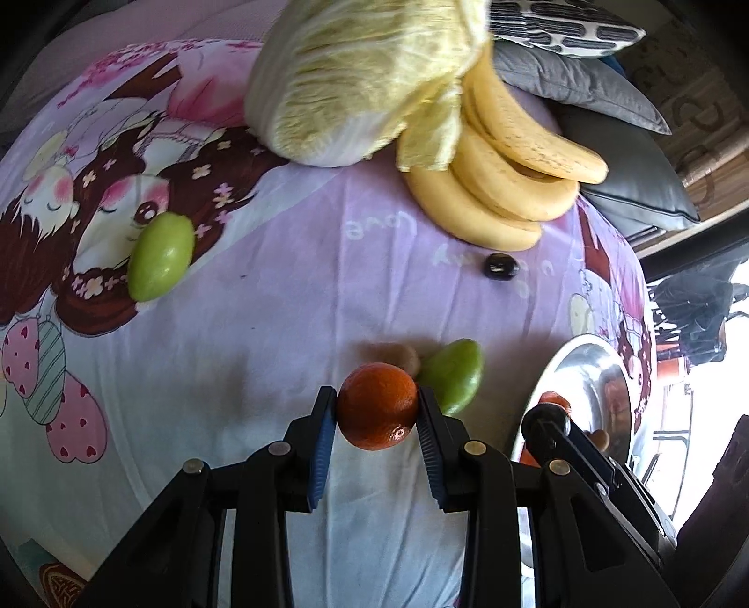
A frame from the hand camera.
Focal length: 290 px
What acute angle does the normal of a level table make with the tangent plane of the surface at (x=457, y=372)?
about 72°
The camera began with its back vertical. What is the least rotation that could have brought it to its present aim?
about 66°
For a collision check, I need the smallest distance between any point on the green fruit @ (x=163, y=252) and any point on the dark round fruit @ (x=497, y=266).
about 8 in
